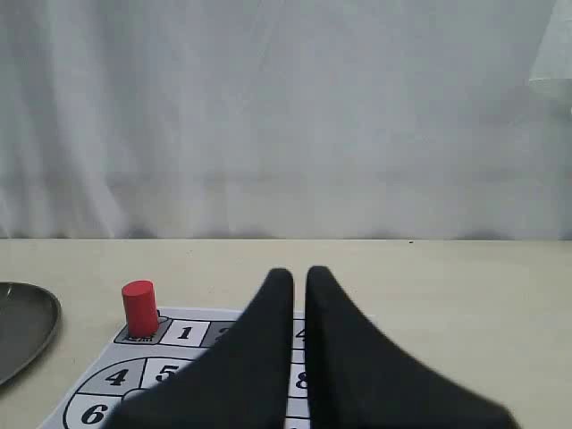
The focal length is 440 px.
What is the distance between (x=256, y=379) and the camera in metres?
0.063

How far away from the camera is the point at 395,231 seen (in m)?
0.722

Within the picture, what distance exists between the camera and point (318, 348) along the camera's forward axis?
8.5cm

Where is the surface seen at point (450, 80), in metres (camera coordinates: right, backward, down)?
(0.236, -0.633, -0.165)

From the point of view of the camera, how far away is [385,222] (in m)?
0.718

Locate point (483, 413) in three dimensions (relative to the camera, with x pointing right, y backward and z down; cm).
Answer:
(2.4, -5.3, 2.6)

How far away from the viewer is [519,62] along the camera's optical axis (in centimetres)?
61.7

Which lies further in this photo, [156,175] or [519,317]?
[156,175]

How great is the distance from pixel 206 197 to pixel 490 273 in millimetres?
444

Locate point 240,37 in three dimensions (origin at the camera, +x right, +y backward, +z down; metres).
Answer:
(-0.063, -0.637, -0.229)

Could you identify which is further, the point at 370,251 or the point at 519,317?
the point at 370,251

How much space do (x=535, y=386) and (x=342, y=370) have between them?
438 millimetres

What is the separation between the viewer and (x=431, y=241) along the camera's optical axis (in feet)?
2.339

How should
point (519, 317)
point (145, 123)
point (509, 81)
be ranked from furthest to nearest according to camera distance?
point (145, 123) → point (509, 81) → point (519, 317)

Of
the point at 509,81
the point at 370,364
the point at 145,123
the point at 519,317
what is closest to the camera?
the point at 370,364

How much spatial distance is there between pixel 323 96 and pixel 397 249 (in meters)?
0.263

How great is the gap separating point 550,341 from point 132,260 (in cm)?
56.0

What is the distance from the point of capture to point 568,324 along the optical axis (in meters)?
0.499

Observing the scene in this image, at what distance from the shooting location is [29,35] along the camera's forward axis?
655 mm

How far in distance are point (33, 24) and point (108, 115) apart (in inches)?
6.31

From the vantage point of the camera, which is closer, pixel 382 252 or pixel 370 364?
pixel 370 364

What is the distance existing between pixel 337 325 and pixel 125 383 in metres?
0.416

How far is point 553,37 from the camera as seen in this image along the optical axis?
586 mm
